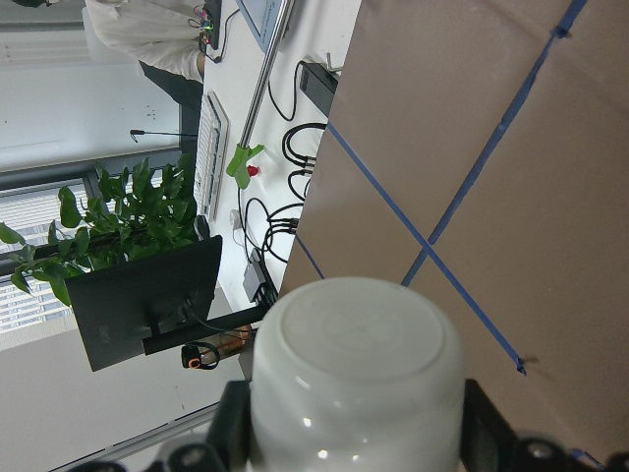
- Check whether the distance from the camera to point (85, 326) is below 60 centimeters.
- No
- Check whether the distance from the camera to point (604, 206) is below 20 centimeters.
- No
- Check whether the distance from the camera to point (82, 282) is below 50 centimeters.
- No
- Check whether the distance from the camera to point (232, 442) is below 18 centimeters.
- Yes
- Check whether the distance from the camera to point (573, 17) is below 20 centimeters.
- No
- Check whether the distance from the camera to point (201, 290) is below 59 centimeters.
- No
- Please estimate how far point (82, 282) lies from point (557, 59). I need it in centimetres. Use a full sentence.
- The distance separating point (82, 282) and point (557, 59) is roughly 85.9 centimeters.
